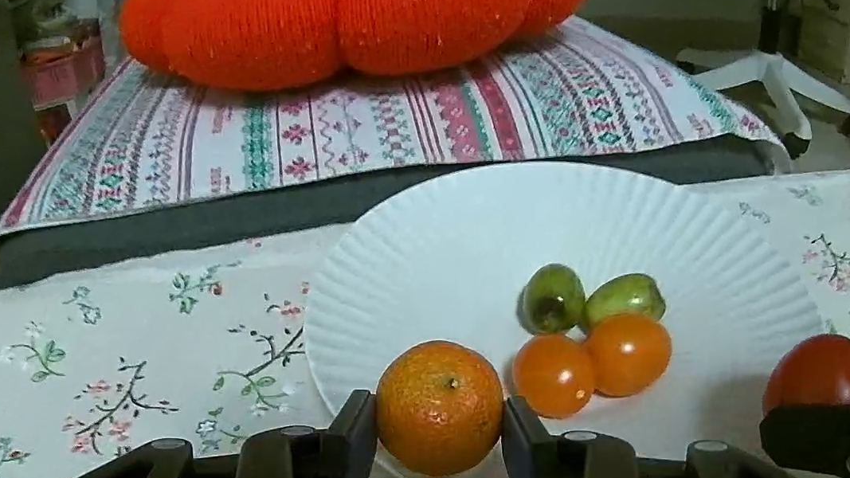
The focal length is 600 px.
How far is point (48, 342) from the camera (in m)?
0.250
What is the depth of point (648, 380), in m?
0.226
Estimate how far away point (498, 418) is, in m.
0.147
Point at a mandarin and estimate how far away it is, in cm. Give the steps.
Position in the image: (440, 409)
Opposite edges: (432, 341), (449, 475)
Apparent span = sqrt((449 - 432)^2 + (475 - 341)^2) = 135 px
Real span ≈ 3.5 cm
Distance = focal length * real span / apparent span = 600 * 3.5 / 135 = 15.6 cm
